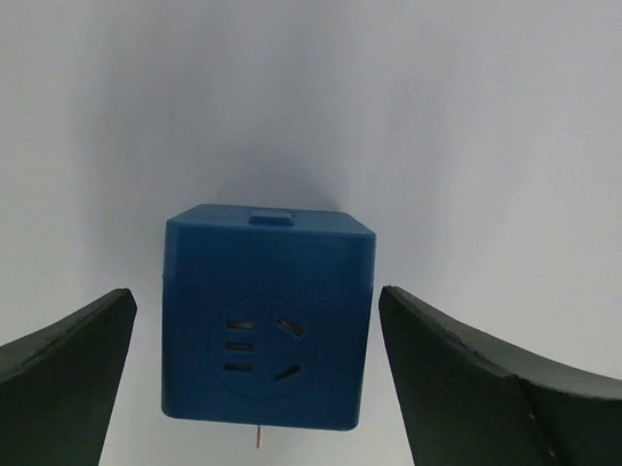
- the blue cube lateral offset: 0.4 cm right
